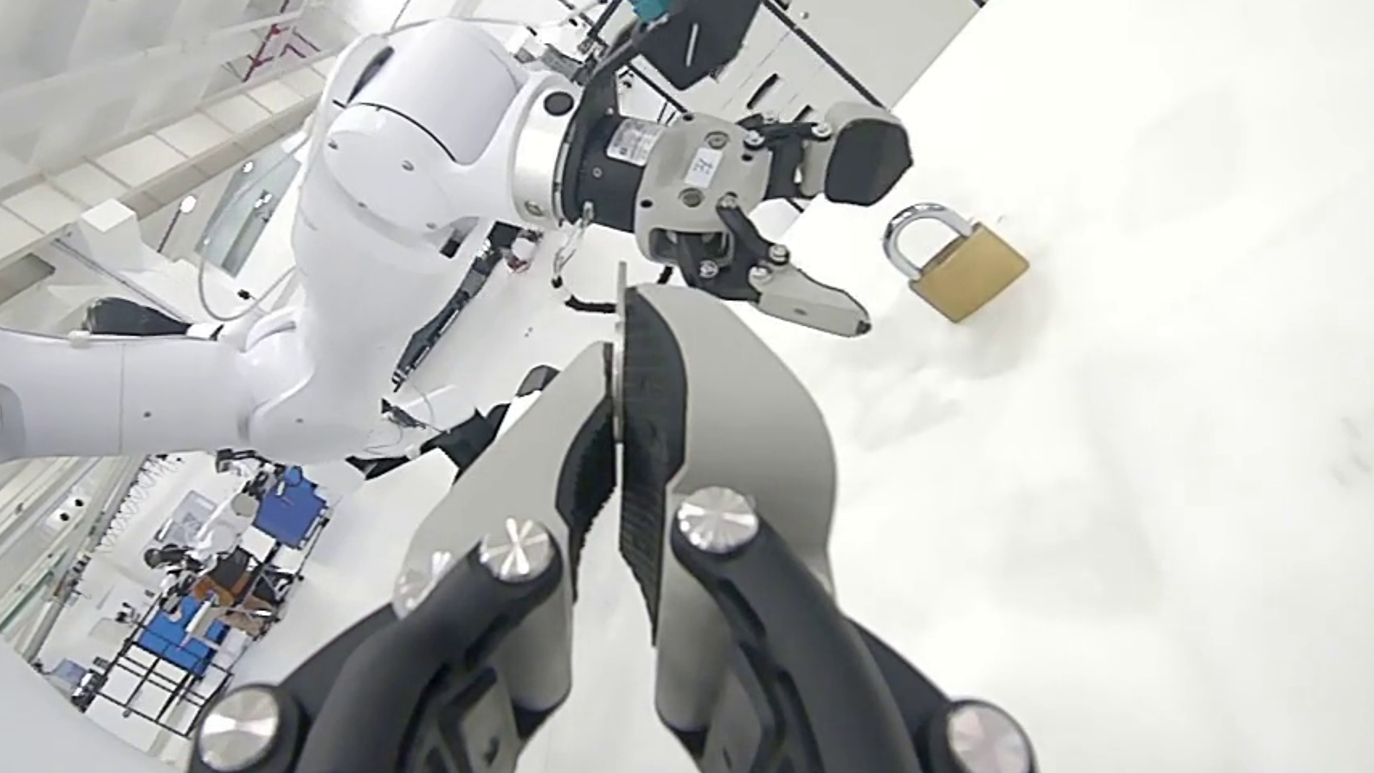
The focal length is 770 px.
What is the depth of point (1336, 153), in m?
0.249
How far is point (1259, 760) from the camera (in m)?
0.176
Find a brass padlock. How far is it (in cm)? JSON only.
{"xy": [977, 262], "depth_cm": 36.1}
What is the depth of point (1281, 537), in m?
0.201
